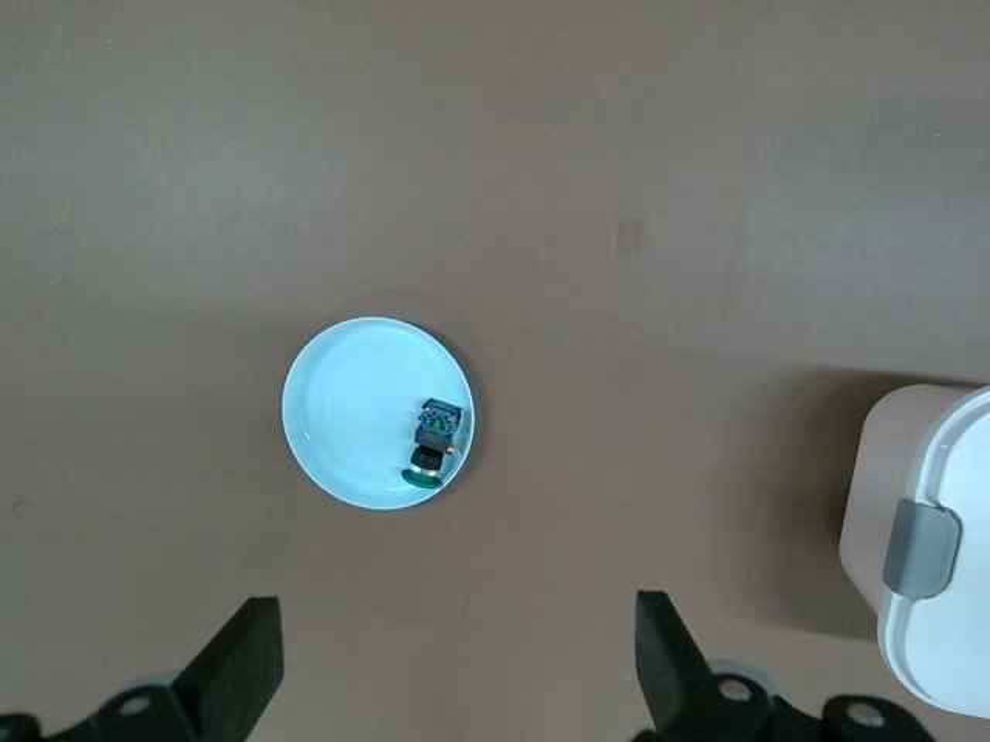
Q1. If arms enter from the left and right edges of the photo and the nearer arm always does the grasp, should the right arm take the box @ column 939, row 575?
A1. yes

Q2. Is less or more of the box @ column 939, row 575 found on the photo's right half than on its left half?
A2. more

